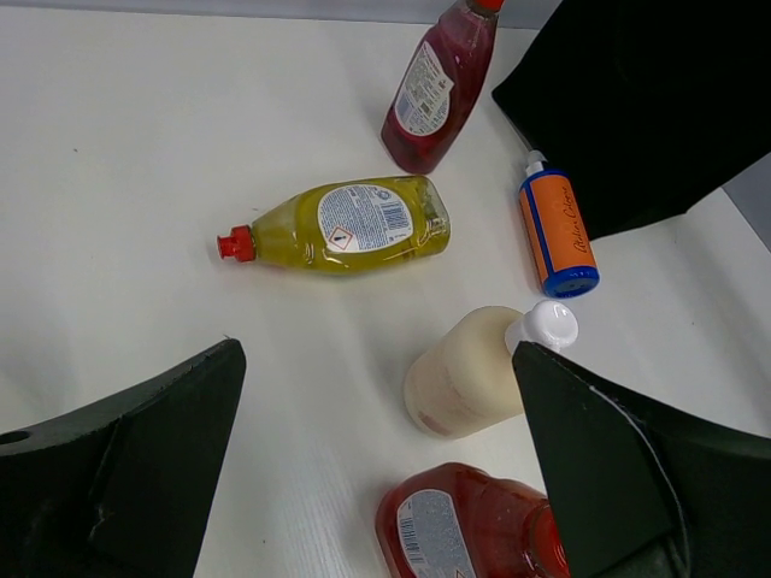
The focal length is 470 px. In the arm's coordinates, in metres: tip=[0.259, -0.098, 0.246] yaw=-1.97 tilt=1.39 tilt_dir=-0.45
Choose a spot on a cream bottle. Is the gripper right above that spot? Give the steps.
Cream bottle: pixel (461, 390)
Going straight down, the gripper lands at: (287, 469)
Gap right in the image ~ 0.098 m
Gap up in the image ~ 0.040 m
Image right, in the arm's axes = (cos(yaw), sin(yaw)) = (cos(-1.97), sin(-1.97)) = (-0.389, -0.921)
Image up, in the arm's axes = (-sin(yaw), cos(yaw)) = (0.921, -0.389)
Move = gap right * image right + gap up * image up = 0.098 * (-0.389, -0.921) + 0.040 * (0.921, -0.389) = (-0.001, -0.106) m
Goal = tip + move = (0.259, -0.098) + (-0.001, -0.106) = (0.258, -0.204) m
Length of the move = sqrt((-0.001)**2 + (-0.106)**2) = 0.106 m
Lined up (within 0.02 m)? 0.106 >= 0.02, so no
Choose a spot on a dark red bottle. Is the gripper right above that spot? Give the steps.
Dark red bottle: pixel (442, 81)
Going straight down, the gripper lands at: (287, 469)
Gap right in the image ~ 0.089 m
Gap up in the image ~ 0.327 m
Image right, in the arm's axes = (cos(yaw), sin(yaw)) = (cos(-1.97), sin(-1.97)) = (-0.389, -0.921)
Image up, in the arm's axes = (-sin(yaw), cos(yaw)) = (0.921, -0.389)
Move = gap right * image right + gap up * image up = 0.089 * (-0.389, -0.921) + 0.327 * (0.921, -0.389) = (0.267, -0.209) m
Goal = tip + move = (0.259, -0.098) + (0.267, -0.209) = (0.526, -0.307) m
Length of the move = sqrt(0.267**2 + (-0.209)**2) = 0.339 m
Lined up (within 0.02 m)? 0.339 >= 0.02, so no
